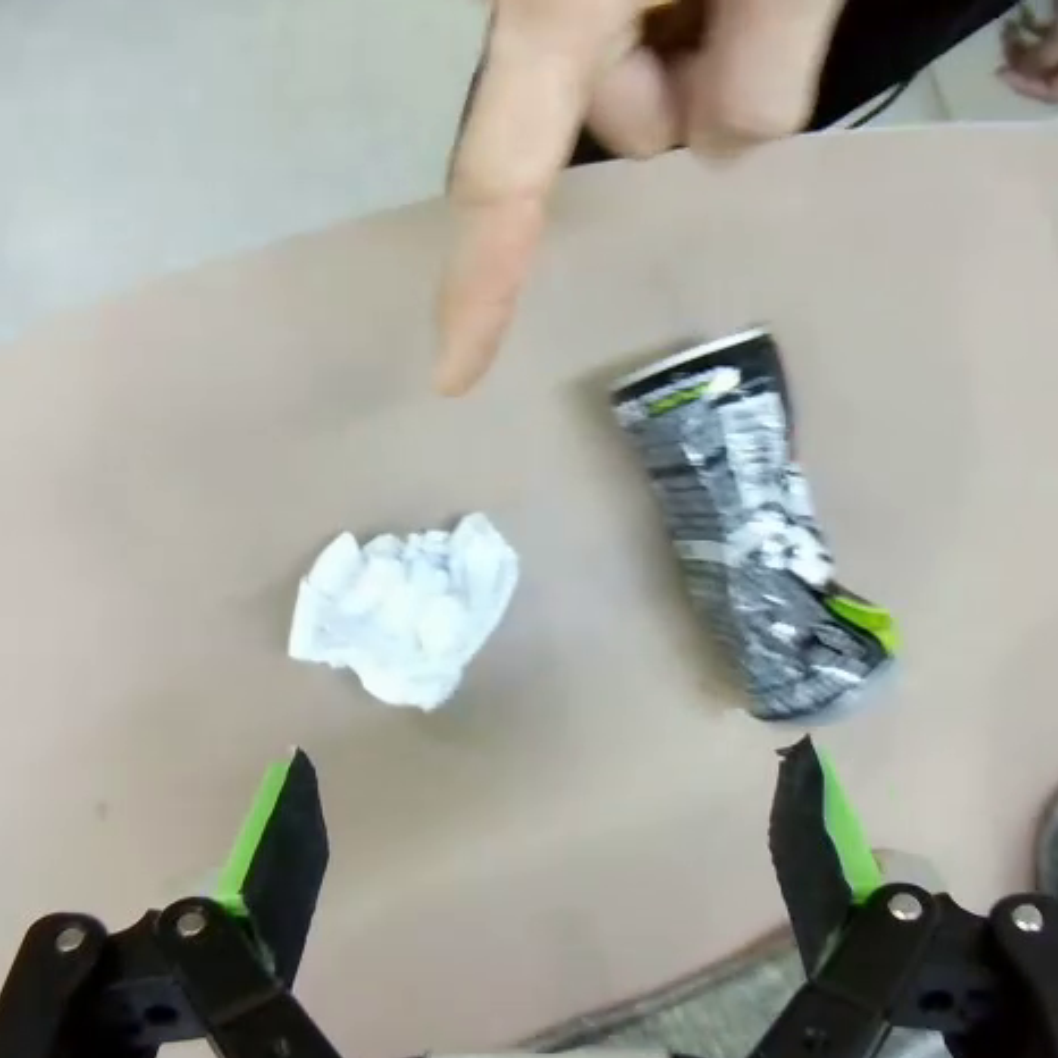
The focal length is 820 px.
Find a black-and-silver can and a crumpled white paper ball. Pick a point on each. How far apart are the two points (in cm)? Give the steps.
Black-and-silver can: at (750, 527), depth ≈ 21.7 cm
Crumpled white paper ball: at (405, 609), depth ≈ 22.3 cm
Gap in the image plane ≈ 9.7 cm
Depth gap = 22.3 − 21.7 = 0.6 cm
Distance = √(gap in the image plane² + depth gap²) = √(9.7² + 0.6²) = 9.7 cm
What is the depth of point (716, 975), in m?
0.256
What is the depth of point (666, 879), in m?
0.256
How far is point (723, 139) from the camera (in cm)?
16.0
